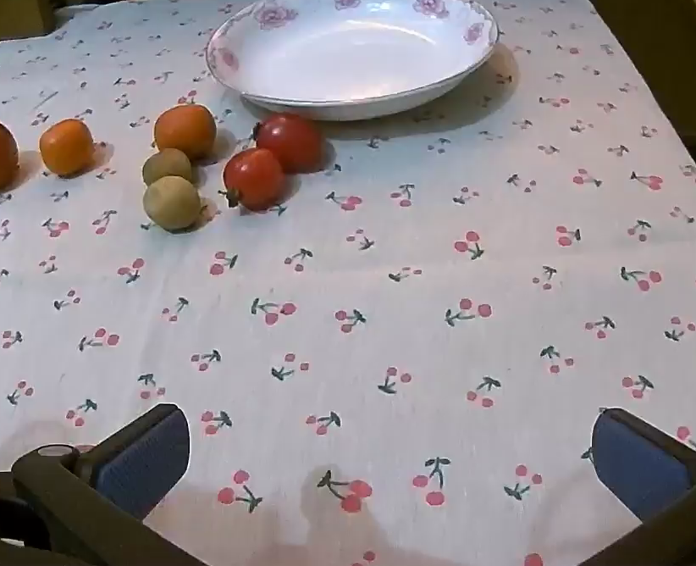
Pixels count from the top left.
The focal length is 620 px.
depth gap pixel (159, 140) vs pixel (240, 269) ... 5 centimeters
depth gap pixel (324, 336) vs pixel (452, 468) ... 4 centimeters
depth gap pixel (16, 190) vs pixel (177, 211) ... 5 centimeters
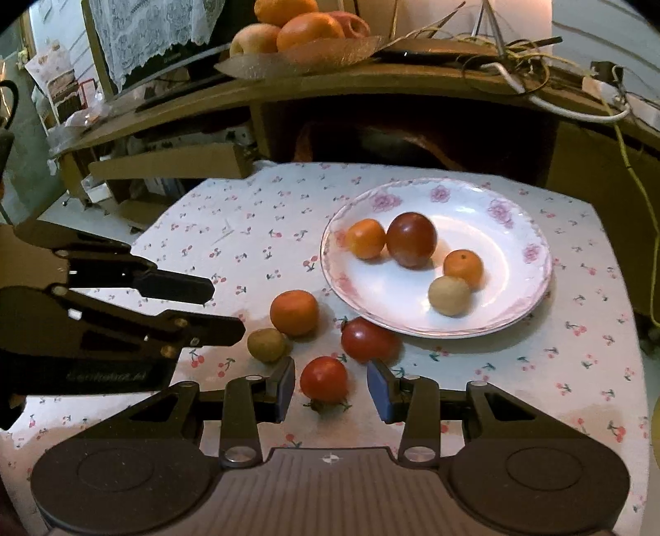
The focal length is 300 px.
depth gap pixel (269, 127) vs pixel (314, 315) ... 19 centimeters
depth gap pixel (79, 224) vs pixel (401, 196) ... 87 centimeters
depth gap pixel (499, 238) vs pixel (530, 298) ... 7 centimeters
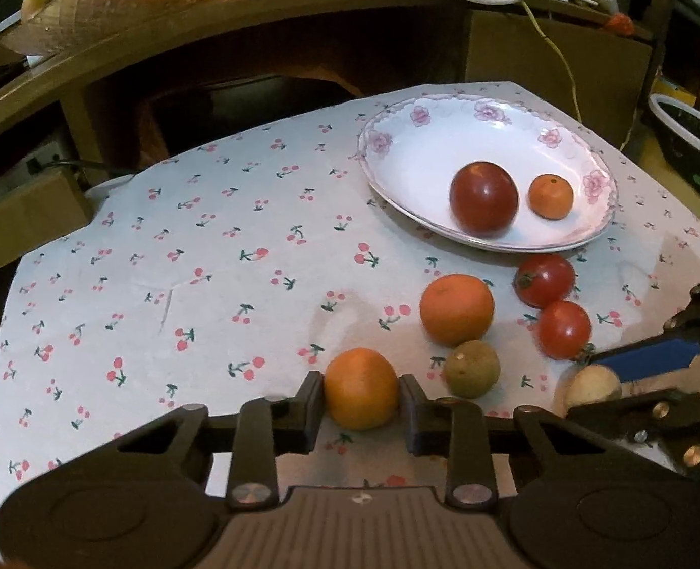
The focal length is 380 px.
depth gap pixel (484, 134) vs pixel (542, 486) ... 23 centimeters
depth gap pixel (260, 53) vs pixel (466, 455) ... 27 centimeters
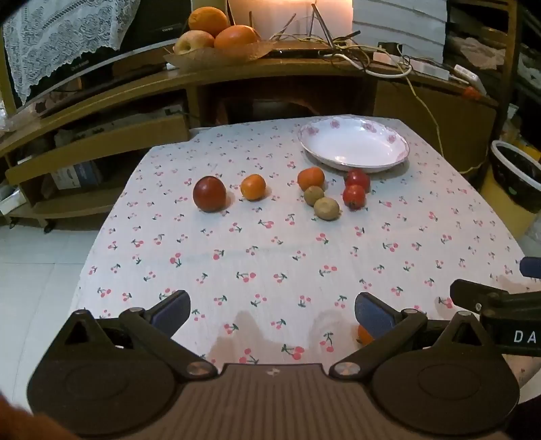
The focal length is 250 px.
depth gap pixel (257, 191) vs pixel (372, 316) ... 20 centimeters
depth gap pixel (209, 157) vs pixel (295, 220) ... 11 centimeters
